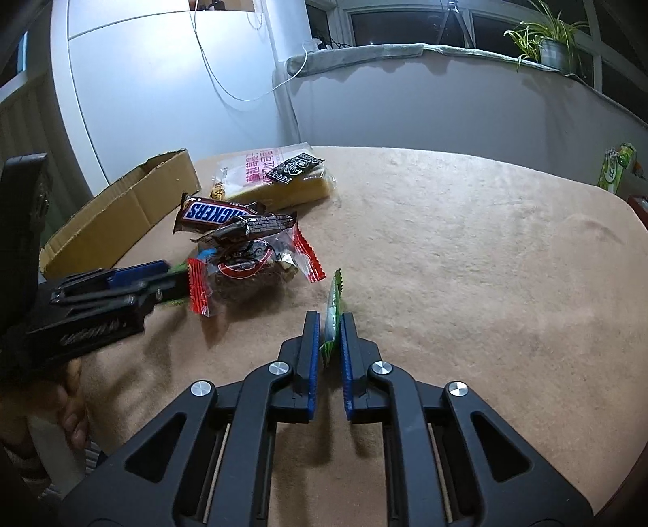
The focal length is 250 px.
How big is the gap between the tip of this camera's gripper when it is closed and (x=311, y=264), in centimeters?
3.7

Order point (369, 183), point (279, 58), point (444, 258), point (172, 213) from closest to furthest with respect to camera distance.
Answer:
point (444, 258), point (369, 183), point (172, 213), point (279, 58)

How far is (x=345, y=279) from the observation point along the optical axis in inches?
6.11

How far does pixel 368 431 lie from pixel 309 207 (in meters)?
0.19

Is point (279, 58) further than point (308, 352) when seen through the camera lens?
Yes

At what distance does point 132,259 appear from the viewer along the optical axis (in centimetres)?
21.9

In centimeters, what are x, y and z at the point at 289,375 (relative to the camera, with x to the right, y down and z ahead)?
(-1.2, 3.8, 7.4)

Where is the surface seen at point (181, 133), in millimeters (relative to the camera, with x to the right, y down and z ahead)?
(-314, -270, 432)

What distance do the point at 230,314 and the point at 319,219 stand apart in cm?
10.9

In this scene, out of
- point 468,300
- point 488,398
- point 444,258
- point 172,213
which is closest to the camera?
point 488,398

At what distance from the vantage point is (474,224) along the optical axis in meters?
0.18

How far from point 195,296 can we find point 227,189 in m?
0.12

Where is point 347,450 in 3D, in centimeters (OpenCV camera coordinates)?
(0.9, 8.0, 8.1)

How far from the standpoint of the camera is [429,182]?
23.6 centimetres

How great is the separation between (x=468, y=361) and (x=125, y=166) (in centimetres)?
54.6

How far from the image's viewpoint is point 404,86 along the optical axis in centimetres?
56.0

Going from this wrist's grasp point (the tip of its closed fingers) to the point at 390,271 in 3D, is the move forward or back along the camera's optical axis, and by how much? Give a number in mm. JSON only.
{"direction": "forward", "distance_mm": 26}

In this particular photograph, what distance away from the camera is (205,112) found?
47.3cm

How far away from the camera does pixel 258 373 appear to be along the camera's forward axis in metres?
0.07

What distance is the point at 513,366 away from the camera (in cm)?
9.0

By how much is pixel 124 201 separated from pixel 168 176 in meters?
0.07

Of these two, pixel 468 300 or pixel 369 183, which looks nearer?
pixel 468 300

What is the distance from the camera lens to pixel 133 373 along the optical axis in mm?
116

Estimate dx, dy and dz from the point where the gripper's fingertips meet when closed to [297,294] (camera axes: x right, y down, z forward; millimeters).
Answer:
(-18, -14, 23)

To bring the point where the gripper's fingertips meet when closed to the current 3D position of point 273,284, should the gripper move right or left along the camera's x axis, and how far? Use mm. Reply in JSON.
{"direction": "left", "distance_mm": 34}

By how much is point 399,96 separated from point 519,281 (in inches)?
26.17

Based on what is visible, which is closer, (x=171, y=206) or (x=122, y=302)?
(x=122, y=302)
